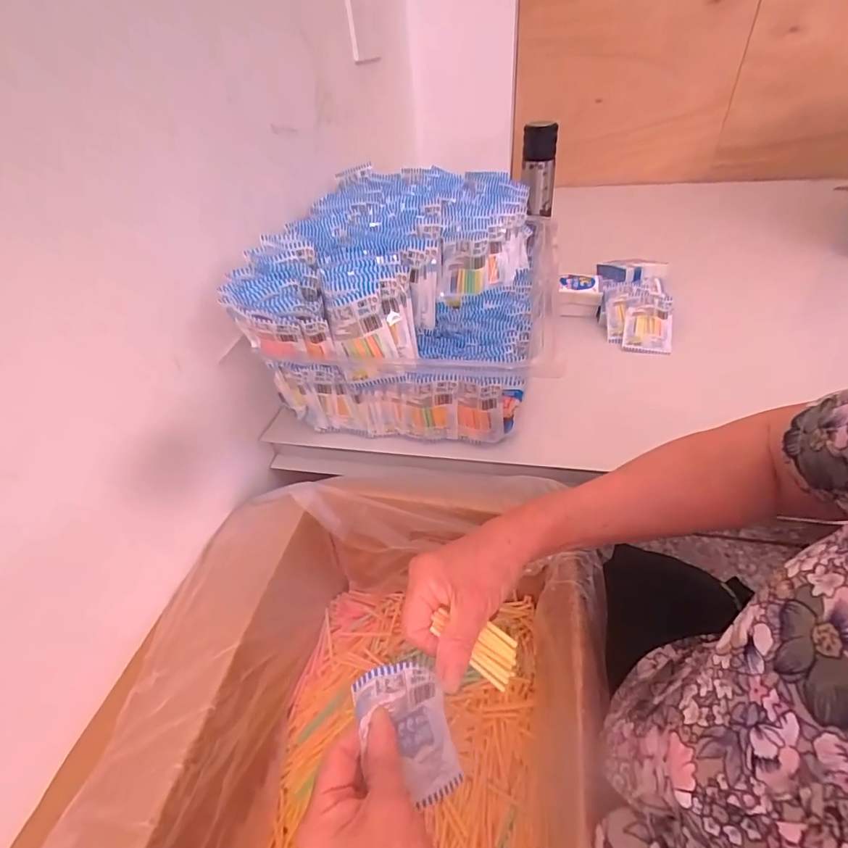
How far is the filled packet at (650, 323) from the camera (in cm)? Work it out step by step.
Edges: (647, 291), (647, 353)
Actual size ≈ 9.1 cm
Size in the image = 353 − 291 = 62 px
Focal length ≈ 460 px
Depth = focal length × actual size / size in the image = 460 × 9.1 / 62 = 67.5 cm
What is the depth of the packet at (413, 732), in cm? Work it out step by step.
Edges: (387, 664), (422, 807)
Actual size ≈ 10.0 cm
Size in the image = √((422 − 387)² + (807 − 664)²) = 147 px
Depth = focal length × actual size / size in the image = 460 × 10.0 / 147 = 31.3 cm
